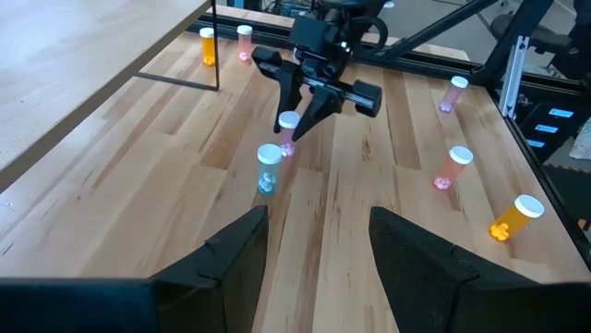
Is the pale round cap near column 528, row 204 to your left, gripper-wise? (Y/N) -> N
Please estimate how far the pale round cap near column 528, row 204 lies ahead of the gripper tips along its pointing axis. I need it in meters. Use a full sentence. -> The axial distance from the jaws to the pale round cap near column 528, row 204 is 0.197 meters.
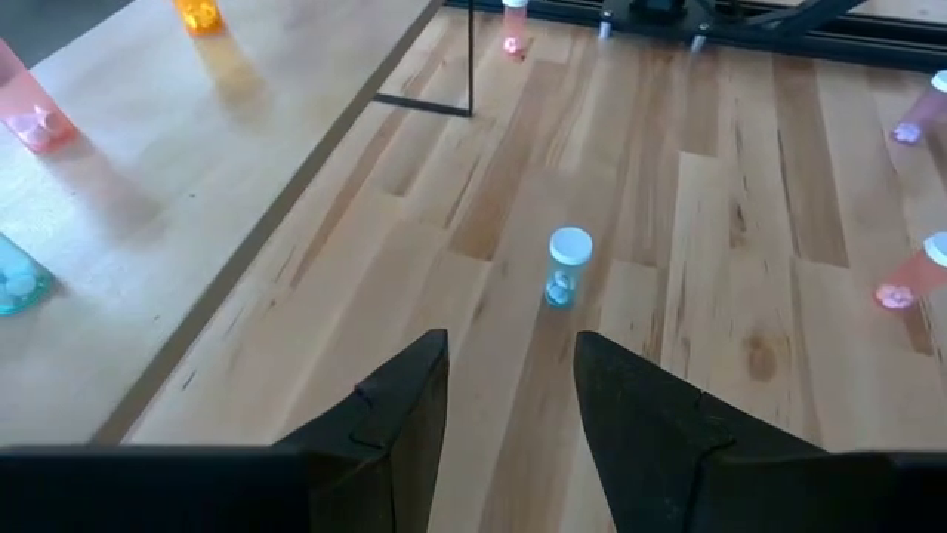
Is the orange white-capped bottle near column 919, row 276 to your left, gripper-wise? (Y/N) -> N
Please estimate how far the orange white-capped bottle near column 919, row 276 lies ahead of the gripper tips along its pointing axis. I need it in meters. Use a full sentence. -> The axial distance from the jaws to the orange white-capped bottle near column 919, row 276 is 0.202 meters.
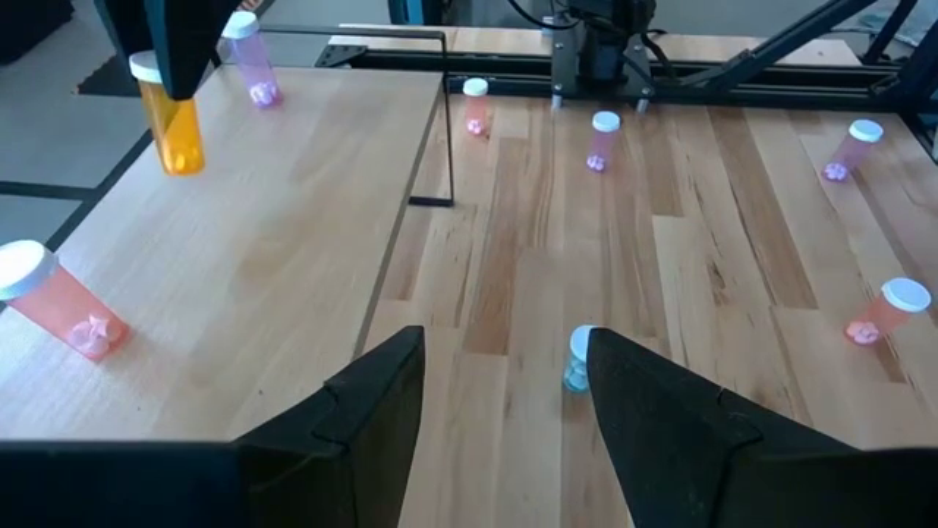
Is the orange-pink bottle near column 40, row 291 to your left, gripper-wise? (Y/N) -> Y
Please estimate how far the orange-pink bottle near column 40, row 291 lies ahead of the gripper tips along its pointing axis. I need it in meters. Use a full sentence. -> The axial distance from the jaws to the orange-pink bottle near column 40, row 291 is 0.085 meters.
